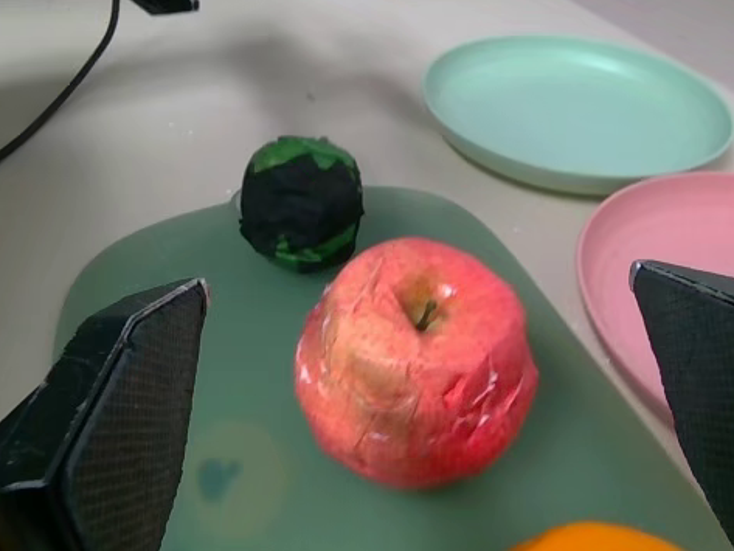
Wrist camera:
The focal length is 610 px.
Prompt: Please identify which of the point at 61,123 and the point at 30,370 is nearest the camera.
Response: The point at 30,370.

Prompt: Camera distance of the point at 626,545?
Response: Roughly 163 mm.

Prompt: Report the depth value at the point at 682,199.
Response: Roughly 342 mm.

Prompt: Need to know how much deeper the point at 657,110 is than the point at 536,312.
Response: Roughly 154 mm.

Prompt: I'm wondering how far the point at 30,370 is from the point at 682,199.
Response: Roughly 339 mm.

